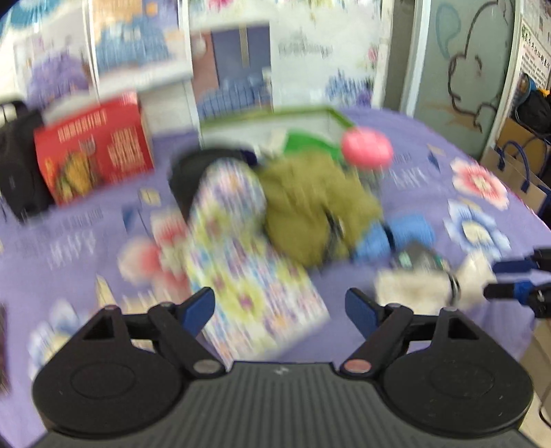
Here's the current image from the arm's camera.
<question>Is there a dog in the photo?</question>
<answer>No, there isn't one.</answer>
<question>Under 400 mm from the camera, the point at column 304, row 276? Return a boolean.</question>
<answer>true</answer>
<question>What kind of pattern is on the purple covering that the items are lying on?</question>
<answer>It has a floral pattern, with large flowers in colours such as pink and white.</answer>
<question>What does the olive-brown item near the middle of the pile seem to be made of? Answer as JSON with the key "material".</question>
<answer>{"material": "fabric"}</answer>
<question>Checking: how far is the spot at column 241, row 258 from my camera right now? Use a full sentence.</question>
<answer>The depth of the spot at column 241, row 258 is 259 mm.</answer>
